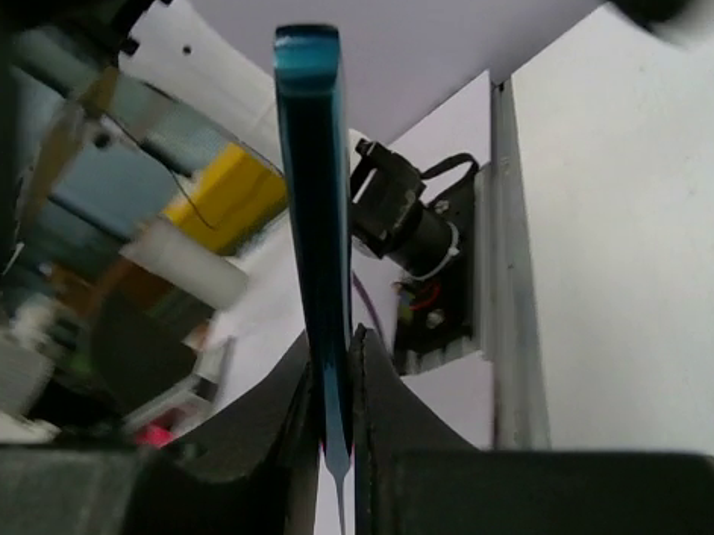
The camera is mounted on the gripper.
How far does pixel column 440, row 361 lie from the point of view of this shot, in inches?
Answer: 20.4 inches
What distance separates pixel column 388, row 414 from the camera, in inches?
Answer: 3.5 inches
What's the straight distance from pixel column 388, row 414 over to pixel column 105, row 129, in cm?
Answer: 93.7 centimetres
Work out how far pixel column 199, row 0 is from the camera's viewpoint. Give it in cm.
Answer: 75.2 centimetres
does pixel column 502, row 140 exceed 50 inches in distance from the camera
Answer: no
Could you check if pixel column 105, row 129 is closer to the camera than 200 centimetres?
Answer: yes
